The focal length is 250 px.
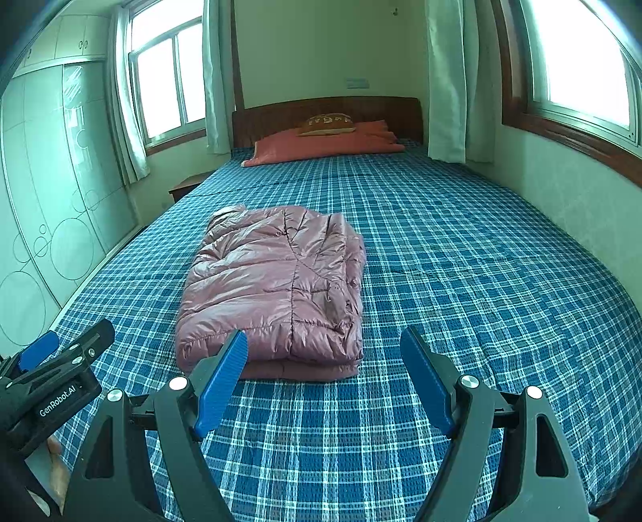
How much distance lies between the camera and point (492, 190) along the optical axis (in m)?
0.721

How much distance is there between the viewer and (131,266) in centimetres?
53.0

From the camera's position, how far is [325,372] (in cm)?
25.7

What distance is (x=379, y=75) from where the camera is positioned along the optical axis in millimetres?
1385

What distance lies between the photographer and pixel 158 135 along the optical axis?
1662mm

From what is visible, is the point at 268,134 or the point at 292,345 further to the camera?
the point at 268,134

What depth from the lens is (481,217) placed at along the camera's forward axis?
55.8cm

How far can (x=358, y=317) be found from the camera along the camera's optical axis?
264 mm

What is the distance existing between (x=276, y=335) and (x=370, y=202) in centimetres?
51.5

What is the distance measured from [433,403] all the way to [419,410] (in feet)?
0.631

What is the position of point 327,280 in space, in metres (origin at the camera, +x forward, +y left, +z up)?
(0.297, -0.003, -0.012)

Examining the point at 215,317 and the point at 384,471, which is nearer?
the point at 384,471

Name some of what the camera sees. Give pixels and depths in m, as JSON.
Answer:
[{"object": "red pillow", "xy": [321, 145], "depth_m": 1.303}, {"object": "pink puffer jacket", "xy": [277, 289], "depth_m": 0.287}, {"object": "bed", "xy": [462, 281], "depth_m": 0.371}]

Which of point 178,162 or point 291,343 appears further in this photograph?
point 178,162

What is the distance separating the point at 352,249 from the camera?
36.7 centimetres

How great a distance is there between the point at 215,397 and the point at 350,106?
187.7 centimetres

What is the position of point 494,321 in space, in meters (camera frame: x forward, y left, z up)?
(0.294, -0.246, -0.075)

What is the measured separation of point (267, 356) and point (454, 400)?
0.206 metres
